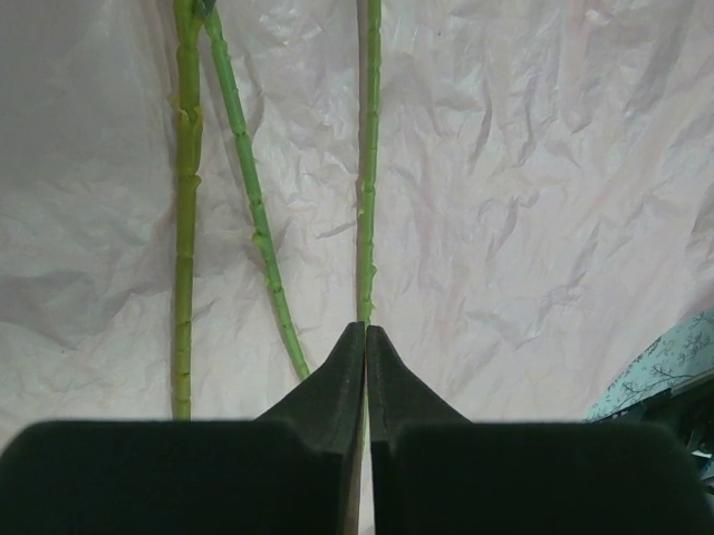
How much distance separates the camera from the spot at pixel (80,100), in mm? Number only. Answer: 137
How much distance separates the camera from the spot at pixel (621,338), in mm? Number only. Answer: 275
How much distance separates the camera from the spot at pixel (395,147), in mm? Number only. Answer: 181
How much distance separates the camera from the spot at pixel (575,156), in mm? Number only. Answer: 209
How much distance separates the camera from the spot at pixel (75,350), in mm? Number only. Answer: 162
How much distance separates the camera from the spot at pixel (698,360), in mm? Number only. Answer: 372
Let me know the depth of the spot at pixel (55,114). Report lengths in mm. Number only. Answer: 137
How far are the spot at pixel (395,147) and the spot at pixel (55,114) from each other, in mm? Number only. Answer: 109
